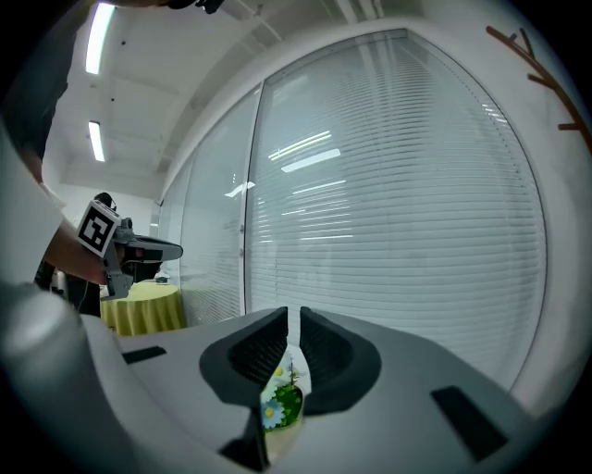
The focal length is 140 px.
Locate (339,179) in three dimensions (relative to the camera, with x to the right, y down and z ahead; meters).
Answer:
(0.116, -0.156, 0.357)

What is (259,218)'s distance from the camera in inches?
20.49

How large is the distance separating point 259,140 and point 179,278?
4.250 feet

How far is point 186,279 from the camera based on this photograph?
924 millimetres

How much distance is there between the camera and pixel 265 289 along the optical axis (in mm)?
478

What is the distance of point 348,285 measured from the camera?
325 mm

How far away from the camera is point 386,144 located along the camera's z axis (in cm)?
28.6

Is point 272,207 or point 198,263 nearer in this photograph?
point 272,207

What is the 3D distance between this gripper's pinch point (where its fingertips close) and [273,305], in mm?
404

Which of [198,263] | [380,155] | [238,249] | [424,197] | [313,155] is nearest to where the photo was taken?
[424,197]

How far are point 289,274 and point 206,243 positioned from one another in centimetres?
60.3

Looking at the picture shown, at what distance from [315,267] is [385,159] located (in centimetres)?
33.5

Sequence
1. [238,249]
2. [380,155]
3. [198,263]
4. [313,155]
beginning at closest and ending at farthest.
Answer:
[380,155]
[313,155]
[238,249]
[198,263]

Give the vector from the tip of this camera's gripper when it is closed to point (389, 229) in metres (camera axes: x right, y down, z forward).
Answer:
(0.217, -0.069, 0.174)

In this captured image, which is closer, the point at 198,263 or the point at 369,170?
the point at 369,170

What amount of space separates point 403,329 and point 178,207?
1786mm

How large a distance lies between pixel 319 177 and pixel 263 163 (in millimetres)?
288

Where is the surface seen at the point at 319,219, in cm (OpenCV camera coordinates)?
(6.4, -4.6, 38.2)

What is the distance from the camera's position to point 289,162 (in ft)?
1.51

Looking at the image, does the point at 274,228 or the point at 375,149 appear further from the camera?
the point at 274,228

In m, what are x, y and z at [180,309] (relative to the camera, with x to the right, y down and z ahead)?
(-1.103, 0.700, 1.018)

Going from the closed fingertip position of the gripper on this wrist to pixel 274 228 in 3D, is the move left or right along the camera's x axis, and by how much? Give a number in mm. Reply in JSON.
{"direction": "left", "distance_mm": 69}

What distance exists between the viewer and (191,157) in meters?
1.14

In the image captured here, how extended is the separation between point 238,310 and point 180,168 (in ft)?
6.21

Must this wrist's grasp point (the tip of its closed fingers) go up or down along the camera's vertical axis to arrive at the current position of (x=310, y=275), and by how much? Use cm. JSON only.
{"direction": "down", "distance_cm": 5.7}

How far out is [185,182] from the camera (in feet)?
3.73

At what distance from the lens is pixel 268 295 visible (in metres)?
0.47
